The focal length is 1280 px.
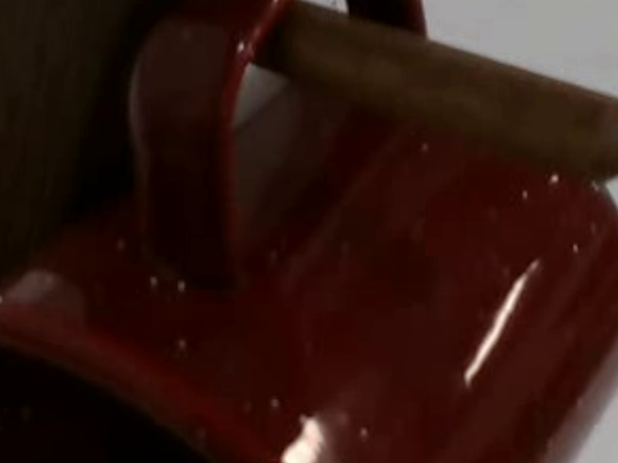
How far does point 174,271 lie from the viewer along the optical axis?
6.37 inches

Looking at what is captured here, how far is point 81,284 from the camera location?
0.525 feet

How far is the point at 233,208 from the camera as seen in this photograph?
0.515ft

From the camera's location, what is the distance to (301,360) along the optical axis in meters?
0.16

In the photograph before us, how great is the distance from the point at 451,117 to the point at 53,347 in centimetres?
5.4

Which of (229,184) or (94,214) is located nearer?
(229,184)

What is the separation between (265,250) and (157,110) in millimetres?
25

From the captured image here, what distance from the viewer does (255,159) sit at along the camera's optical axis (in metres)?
0.18

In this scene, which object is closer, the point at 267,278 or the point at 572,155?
the point at 572,155

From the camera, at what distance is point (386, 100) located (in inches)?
5.95

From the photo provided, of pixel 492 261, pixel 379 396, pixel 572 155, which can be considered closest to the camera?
pixel 572 155

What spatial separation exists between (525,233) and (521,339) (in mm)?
16

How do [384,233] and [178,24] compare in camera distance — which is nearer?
[178,24]

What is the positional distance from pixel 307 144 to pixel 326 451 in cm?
4.9

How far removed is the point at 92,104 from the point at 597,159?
0.226 feet

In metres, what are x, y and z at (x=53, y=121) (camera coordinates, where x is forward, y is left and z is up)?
(0.179, 0.035, 0.015)

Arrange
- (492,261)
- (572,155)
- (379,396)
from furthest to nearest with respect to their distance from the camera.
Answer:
(492,261), (379,396), (572,155)

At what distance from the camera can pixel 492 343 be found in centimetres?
17.5

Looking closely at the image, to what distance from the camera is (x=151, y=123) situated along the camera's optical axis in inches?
6.08

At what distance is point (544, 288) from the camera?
0.606ft

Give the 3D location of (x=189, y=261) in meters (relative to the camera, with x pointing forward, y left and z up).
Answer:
(0.160, 0.015, -0.004)

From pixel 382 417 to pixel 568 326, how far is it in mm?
42

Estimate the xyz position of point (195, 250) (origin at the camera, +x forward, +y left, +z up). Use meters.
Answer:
(0.159, 0.014, -0.002)
